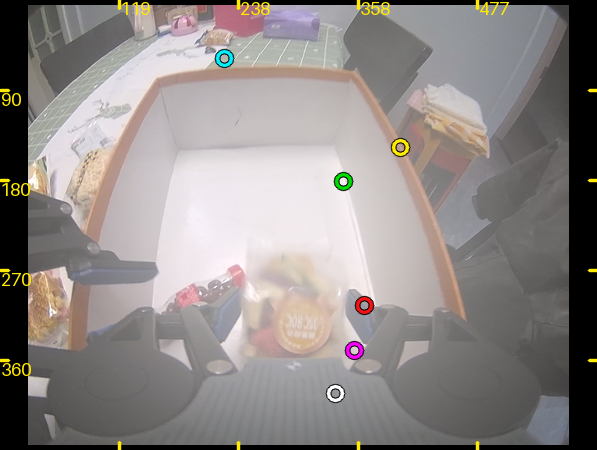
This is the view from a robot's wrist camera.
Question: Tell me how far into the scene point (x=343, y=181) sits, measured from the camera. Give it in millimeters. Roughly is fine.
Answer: 294 mm

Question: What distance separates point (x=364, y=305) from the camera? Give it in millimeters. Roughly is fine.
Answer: 109 mm

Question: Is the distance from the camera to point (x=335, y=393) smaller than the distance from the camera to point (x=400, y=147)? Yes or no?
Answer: yes

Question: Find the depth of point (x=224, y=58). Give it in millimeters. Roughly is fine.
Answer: 454 mm

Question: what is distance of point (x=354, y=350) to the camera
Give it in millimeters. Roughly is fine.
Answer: 191 mm

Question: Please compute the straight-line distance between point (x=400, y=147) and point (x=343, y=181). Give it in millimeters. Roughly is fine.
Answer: 128 mm

